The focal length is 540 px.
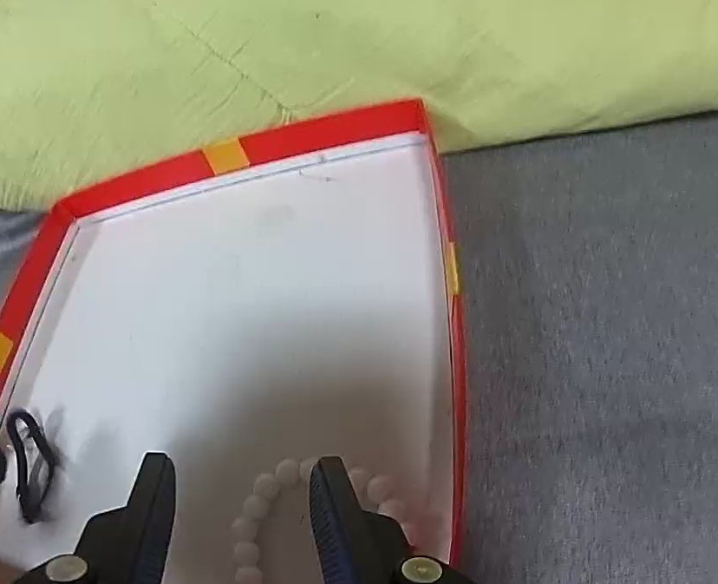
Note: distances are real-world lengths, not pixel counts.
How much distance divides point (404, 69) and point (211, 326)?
0.563ft

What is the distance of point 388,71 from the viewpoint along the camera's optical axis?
0.276 meters

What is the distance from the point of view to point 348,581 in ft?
0.268

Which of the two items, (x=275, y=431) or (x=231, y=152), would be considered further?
(x=231, y=152)

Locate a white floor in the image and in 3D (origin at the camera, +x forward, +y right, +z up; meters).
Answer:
(343, 340), at (0.230, -0.006, -0.021)

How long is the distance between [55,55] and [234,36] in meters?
0.120

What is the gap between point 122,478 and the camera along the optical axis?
0.698 ft

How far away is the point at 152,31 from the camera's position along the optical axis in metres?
0.268

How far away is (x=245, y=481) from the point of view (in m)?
0.199

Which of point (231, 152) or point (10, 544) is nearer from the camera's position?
point (10, 544)

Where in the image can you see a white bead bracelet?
(263, 552)

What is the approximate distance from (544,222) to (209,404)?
0.181 metres

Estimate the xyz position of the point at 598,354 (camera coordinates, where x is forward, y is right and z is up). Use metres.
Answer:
(0.201, 0.099, -0.023)

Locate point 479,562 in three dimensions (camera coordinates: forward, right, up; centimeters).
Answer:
(16.2, 4.5, -8.9)

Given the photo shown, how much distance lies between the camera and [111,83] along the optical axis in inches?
11.06

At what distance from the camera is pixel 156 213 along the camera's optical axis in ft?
1.089

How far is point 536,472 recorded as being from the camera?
17.8 centimetres

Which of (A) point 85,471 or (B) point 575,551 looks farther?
(A) point 85,471

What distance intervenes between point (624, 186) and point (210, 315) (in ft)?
0.750
